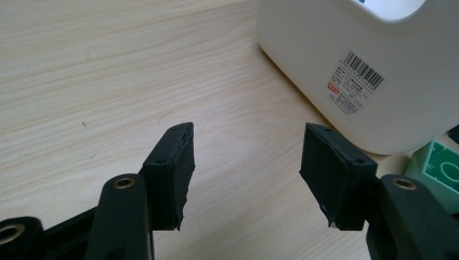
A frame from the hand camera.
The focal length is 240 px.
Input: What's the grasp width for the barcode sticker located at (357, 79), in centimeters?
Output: The span of the barcode sticker located at (357, 79) from edge to edge is 2.7 centimetres.
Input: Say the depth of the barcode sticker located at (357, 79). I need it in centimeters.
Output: The camera's distance to the barcode sticker located at (357, 79) comes out to 13.5 centimetres.
